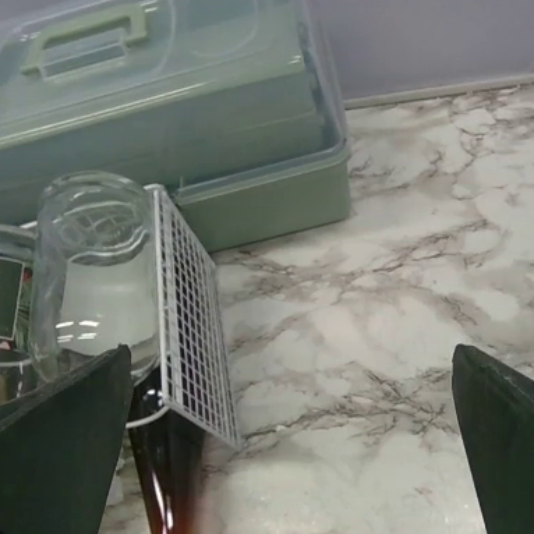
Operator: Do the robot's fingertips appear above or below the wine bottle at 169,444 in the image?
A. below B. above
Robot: B
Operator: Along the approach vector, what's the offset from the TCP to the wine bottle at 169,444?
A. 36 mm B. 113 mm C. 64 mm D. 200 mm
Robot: B
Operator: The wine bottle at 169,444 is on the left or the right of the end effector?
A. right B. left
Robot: B
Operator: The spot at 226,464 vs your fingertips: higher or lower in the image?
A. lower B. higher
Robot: A
